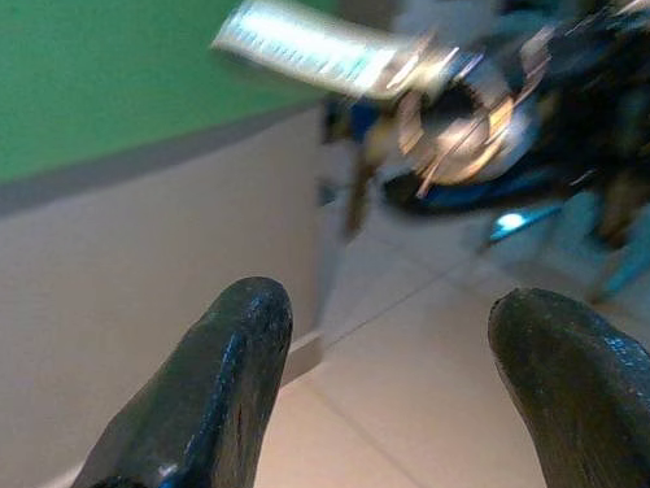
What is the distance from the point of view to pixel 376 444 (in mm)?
952

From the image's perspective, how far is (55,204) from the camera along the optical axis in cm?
62.0

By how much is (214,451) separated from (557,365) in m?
0.05

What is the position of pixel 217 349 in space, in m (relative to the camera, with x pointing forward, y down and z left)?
(0.071, 0.014, 0.015)

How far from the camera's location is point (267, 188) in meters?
0.85

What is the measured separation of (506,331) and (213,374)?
60 millimetres

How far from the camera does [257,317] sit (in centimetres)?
8.2

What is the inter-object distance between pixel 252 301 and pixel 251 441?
0.89 inches

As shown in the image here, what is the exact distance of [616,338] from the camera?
74 mm

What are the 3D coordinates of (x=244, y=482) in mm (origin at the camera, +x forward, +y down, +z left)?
(72, 33, 11)

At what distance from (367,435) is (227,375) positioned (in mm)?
966

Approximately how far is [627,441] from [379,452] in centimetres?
95.5

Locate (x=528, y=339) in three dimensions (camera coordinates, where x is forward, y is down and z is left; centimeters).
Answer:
(8.9, 1.7, -3.5)

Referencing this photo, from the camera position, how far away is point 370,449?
94.5cm

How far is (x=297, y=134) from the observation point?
2.769 ft

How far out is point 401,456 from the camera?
936 millimetres

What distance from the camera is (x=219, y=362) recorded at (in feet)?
0.23
